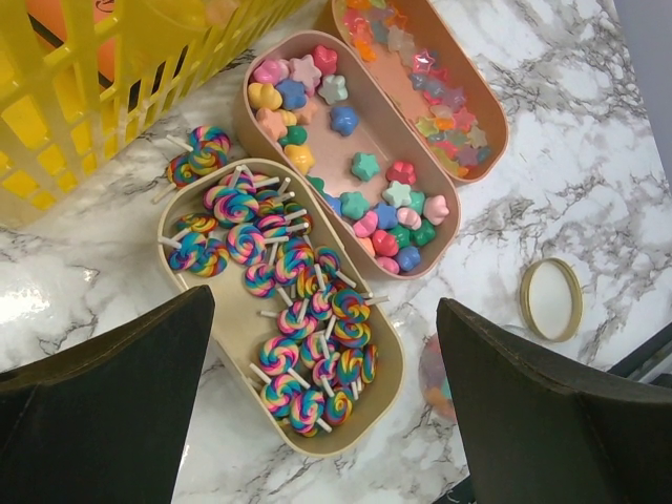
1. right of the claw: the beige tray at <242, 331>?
No.
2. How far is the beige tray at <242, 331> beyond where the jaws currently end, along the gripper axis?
0.057 m.
